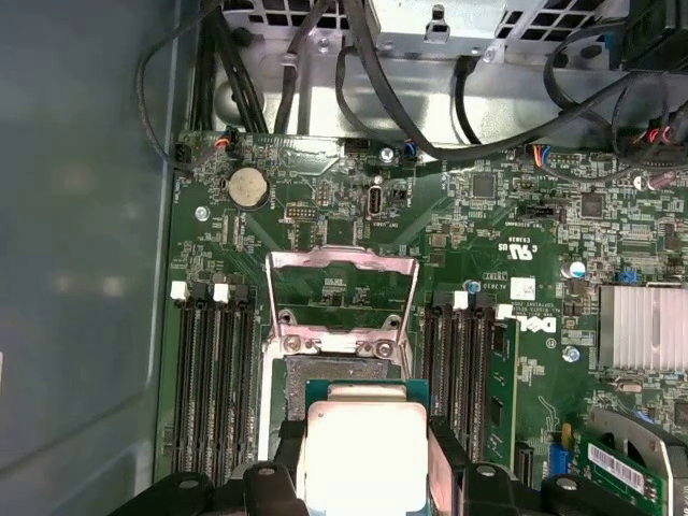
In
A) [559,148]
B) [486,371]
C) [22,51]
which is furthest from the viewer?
[559,148]

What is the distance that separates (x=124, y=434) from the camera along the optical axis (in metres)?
0.189

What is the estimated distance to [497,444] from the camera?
199 millimetres

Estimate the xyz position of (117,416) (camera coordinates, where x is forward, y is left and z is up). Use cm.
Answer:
(18.2, 9.7, -6.7)

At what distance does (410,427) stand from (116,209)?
0.466 feet

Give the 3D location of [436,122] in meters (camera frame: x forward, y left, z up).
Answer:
(0.239, -0.054, 0.079)

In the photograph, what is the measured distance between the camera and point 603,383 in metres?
0.218

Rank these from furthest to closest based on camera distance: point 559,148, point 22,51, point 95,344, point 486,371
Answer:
point 559,148
point 486,371
point 95,344
point 22,51

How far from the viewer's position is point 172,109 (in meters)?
0.219

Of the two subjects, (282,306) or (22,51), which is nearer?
(22,51)

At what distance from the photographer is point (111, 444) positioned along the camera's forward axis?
7.00 inches

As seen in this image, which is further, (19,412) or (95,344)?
(95,344)

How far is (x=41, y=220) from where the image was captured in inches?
5.11

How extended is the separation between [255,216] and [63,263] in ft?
0.319

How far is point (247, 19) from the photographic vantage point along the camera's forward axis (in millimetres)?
229

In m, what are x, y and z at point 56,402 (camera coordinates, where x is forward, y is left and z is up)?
(0.142, 0.096, -0.047)

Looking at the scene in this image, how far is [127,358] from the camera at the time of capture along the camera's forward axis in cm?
18.9

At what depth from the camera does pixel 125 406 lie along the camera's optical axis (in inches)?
7.42

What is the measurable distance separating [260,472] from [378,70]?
142mm

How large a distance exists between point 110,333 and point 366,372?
4.61 inches

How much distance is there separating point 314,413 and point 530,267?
0.140 m

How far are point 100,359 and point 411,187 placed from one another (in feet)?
0.534

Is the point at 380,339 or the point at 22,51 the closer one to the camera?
the point at 22,51
